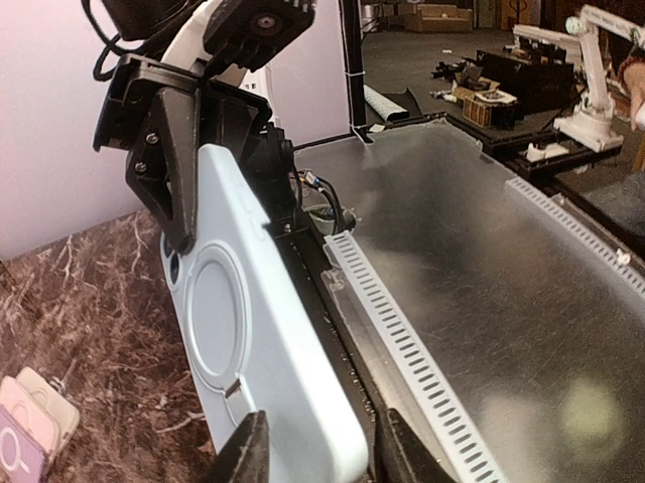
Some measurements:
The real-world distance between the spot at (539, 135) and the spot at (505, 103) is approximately 92.2 inches.
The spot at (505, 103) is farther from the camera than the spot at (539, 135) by 72.0 inches.
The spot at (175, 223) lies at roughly 5.8 inches from the camera.
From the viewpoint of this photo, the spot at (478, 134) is 29.1 inches away.
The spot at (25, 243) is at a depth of 26.4 inches.
